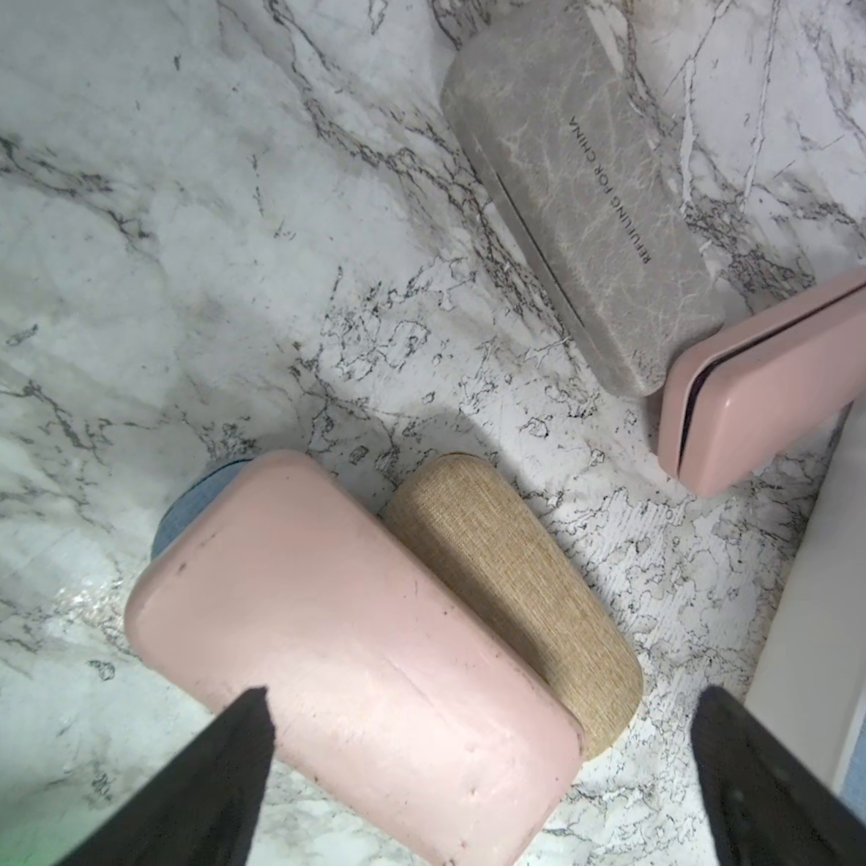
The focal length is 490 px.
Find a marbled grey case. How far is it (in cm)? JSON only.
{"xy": [547, 126], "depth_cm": 20.4}
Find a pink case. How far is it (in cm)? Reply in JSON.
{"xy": [284, 599], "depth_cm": 14.6}
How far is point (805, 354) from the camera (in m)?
0.226
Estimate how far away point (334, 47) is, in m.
0.205
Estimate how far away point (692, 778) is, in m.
0.295
